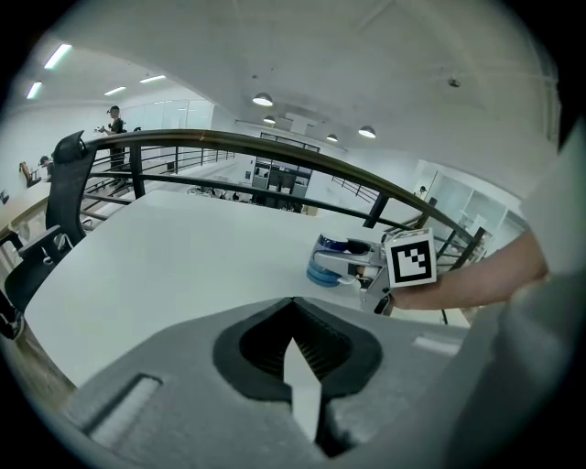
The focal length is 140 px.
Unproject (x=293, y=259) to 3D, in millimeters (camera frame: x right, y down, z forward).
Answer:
(1, 66, 334)

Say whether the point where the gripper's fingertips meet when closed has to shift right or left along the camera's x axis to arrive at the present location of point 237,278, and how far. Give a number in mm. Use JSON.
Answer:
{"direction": "left", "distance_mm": 114}

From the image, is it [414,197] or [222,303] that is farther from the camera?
[414,197]

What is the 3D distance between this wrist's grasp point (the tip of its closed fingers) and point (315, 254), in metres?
0.157

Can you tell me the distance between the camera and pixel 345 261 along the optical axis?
0.217 metres

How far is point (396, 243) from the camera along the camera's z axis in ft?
0.511

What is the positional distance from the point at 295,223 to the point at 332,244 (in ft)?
0.818

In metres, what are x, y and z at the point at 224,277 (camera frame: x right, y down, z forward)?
(-0.129, 0.084, 0.239)

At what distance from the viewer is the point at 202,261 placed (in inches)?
9.88

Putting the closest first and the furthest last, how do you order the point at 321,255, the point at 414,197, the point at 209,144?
1. the point at 321,255
2. the point at 209,144
3. the point at 414,197

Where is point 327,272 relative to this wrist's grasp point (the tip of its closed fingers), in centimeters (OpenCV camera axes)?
(6.0, 2.5, 15.1)

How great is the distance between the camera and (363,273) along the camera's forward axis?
20.1 centimetres

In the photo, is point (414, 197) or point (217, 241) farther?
point (414, 197)

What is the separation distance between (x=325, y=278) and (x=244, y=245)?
0.205m

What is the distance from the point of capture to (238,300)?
21.0 centimetres

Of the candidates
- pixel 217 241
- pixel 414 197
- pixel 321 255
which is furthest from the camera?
pixel 414 197

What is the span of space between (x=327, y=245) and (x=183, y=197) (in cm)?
54.2

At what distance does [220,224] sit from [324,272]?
0.307 m

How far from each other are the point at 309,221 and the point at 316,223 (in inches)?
1.11

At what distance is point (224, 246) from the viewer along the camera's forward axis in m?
0.304

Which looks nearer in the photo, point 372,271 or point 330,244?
point 372,271

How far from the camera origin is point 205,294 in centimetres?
19.9

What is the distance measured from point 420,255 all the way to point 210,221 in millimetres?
468

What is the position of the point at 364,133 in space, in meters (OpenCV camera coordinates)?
(2.218, -3.070, 3.434)

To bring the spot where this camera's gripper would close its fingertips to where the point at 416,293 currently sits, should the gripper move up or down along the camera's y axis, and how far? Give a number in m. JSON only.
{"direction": "down", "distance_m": 0.040}

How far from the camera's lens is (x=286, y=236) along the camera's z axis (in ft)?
1.331

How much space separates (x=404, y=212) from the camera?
9.258ft
